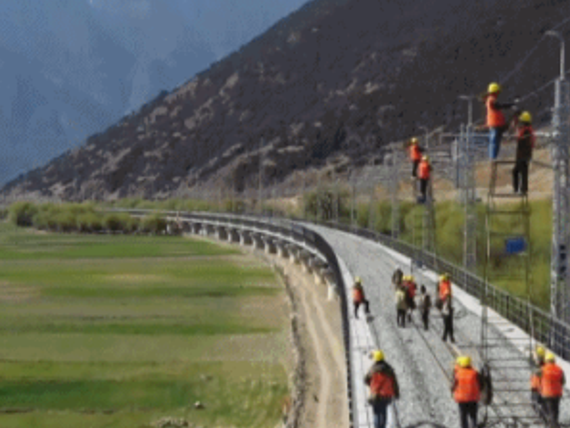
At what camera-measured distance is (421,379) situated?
2927 cm

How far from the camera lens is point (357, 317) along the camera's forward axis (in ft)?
138

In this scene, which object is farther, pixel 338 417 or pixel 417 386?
pixel 338 417

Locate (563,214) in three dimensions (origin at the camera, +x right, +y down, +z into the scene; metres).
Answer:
(6.37, 0.00, 30.04)

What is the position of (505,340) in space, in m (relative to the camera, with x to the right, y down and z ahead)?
(5.69, 3.27, 33.84)

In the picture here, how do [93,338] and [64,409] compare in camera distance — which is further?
[93,338]

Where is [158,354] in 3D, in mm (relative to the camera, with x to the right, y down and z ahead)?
(-4999, 5536, 52181)

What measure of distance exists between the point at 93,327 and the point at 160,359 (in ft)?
39.5

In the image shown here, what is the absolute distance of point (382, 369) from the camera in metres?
21.7

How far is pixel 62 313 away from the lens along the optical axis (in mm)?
68154

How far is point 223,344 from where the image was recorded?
5565 centimetres

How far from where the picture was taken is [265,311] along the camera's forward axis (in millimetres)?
69427

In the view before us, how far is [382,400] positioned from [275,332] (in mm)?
38280

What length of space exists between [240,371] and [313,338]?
32.3ft

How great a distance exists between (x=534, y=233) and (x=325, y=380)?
16.6 meters

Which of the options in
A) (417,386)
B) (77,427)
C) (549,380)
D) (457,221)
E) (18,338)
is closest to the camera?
(549,380)

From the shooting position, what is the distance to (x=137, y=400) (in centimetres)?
4132

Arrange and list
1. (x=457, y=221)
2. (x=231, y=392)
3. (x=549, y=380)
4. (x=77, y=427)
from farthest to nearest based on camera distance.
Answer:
1. (x=457, y=221)
2. (x=231, y=392)
3. (x=77, y=427)
4. (x=549, y=380)

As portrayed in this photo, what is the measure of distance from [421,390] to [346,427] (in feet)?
26.4

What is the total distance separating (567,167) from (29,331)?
36118 millimetres

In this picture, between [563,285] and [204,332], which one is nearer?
[563,285]

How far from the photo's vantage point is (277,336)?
58712mm

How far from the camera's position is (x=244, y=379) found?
46.3 m
